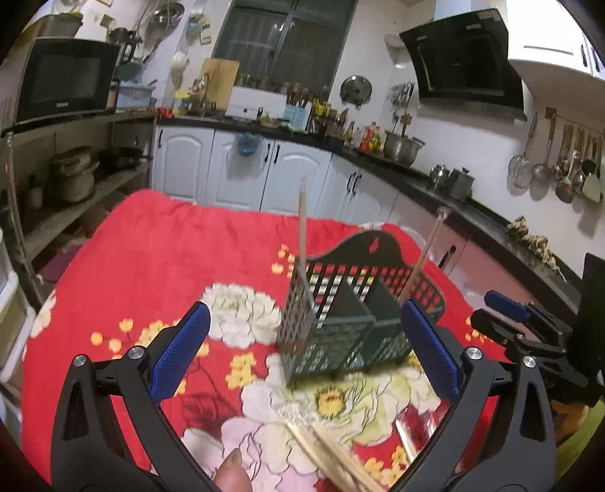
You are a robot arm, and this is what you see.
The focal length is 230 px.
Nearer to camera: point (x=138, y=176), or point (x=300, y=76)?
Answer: Should be point (x=138, y=176).
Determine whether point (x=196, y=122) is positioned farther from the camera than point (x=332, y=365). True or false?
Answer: true
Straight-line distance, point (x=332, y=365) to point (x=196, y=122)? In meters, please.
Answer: 1.55m
